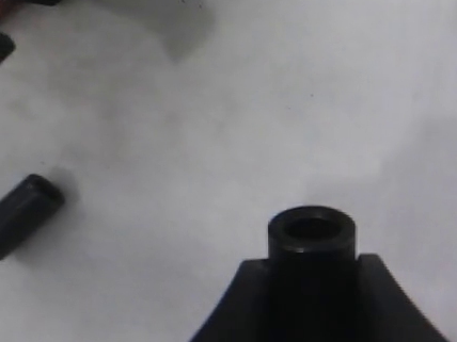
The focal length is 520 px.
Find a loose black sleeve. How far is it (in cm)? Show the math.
Pixel: (16, 215)
Edges: (1, 200), (31, 234)
Span in the image = √((31 − 1)² + (234 − 200)²) = 45 px
Actual span ≈ 1.8 cm
Distance = focal length × actual span / span in the image = 520 × 1.8 / 45 = 20.8 cm
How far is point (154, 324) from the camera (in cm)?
21.6
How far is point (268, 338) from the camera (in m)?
0.10
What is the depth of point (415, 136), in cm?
21.8
